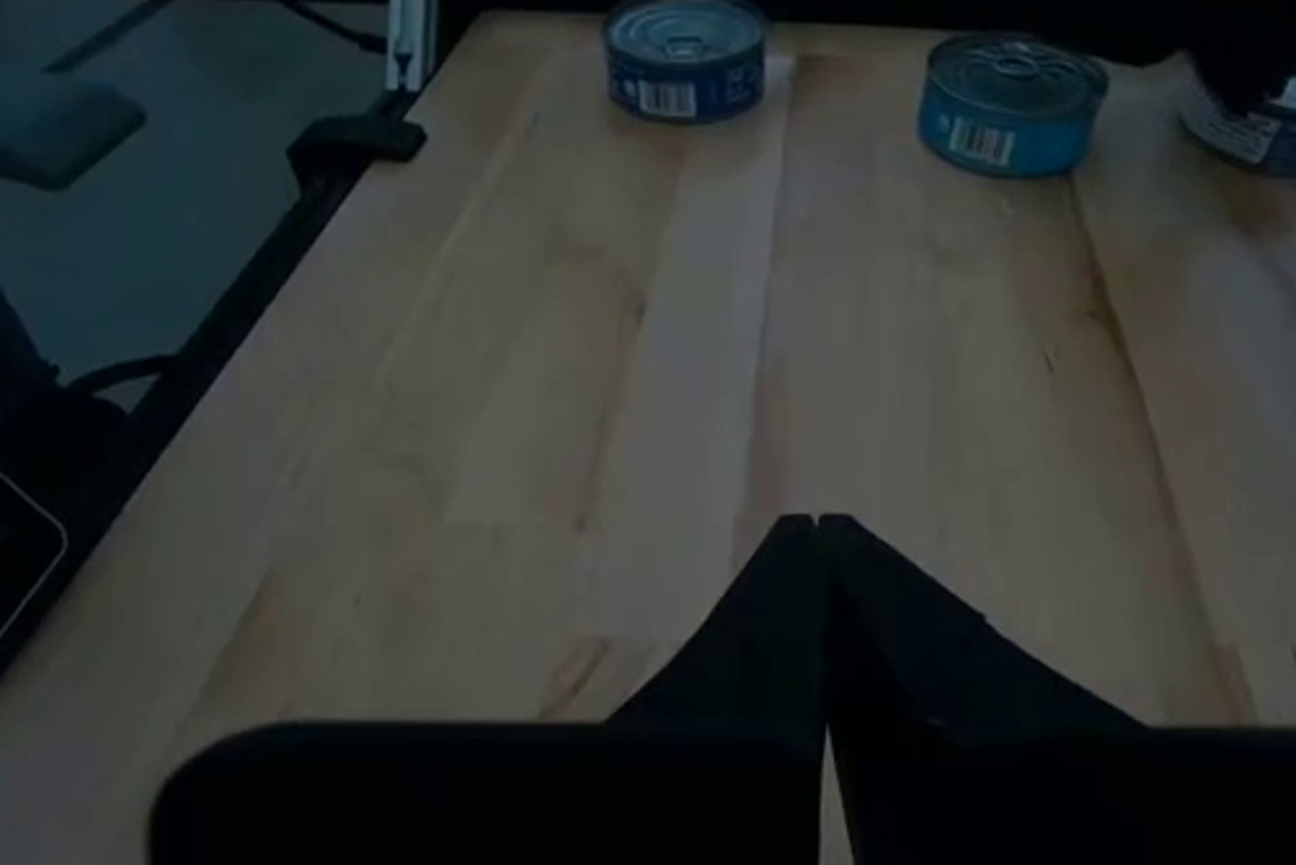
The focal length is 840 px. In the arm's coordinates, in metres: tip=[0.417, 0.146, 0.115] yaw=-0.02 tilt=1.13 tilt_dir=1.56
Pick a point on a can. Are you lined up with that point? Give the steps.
Can: pixel (1294, 138)
Going straight down, the gripper lands at: (794, 843)
Gap right in the picture ≈ 0.249 m
Gap up in the picture ≈ 0.298 m
Picture right, in the arm's axes = (cos(yaw), sin(yaw)) = (cos(-0.02), sin(-0.02)) = (1.000, -0.020)
Picture up, in the arm's axes = (-sin(yaw), cos(yaw)) = (0.020, 1.000)
Move = gap right · picture right + gap up · picture up = 0.249 · (1.000, -0.020) + 0.298 · (0.020, 1.000) = (0.255, 0.293) m
Goal = tip + move = (0.417, 0.146) + (0.255, 0.293) = (0.672, 0.439) m
Distance to move = √(0.255² + 0.293²) = 0.388 m
Lined up (within 0.02 m)? 0.388 ≥ 0.02, so no
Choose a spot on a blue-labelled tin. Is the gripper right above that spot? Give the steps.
Blue-labelled tin: pixel (1015, 91)
Going straight down, the gripper lands at: (794, 843)
Gap right in the picture ≈ 0.116 m
Gap up in the picture ≈ 0.309 m
Picture right, in the arm's axes = (cos(yaw), sin(yaw)) = (cos(-0.02), sin(-0.02)) = (1.000, -0.020)
Picture up, in the arm's axes = (-sin(yaw), cos(yaw)) = (0.020, 1.000)
Move = gap right · picture right + gap up · picture up = 0.116 · (1.000, -0.020) + 0.309 · (0.020, 1.000) = (0.122, 0.307) m
Goal = tip + move = (0.417, 0.146) + (0.122, 0.307) = (0.539, 0.453) m
Distance to move = √(0.122² + 0.307²) = 0.330 m
Lined up (within 0.02 m)? 0.330 ≥ 0.02, so no
